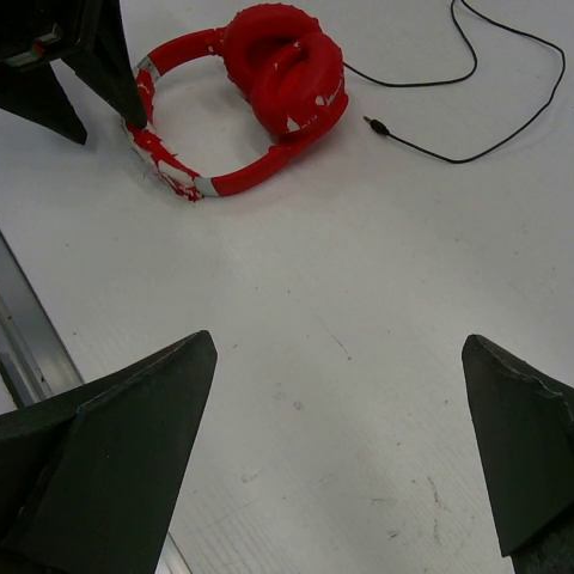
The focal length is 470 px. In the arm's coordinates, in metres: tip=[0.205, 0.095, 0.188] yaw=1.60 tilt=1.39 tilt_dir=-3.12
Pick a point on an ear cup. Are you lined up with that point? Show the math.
Ear cup: pixel (300, 83)
Where the gripper would land if lowered vertically: (342, 449)
Error right in the image ≈ -0.037 m
Error up in the image ≈ 0.260 m
Image right, in the arm's axes = (cos(yaw), sin(yaw)) = (cos(1.60), sin(1.60)) = (-0.029, 1.000)
Image up, in the arm's axes = (-sin(yaw), cos(yaw)) = (-1.000, -0.029)
Move = error right × image right + error up × image up = -0.037 × (-0.029, 1.000) + 0.260 × (-1.000, -0.029) = (-0.259, -0.045) m
New position = tip + move = (0.205, 0.095) + (-0.259, -0.045) = (-0.054, 0.050) m
Distance to move = √((-0.259)² + (-0.045)²) = 0.263 m
Lined up (within 0.02 m)? 0.263 ≥ 0.02, so no
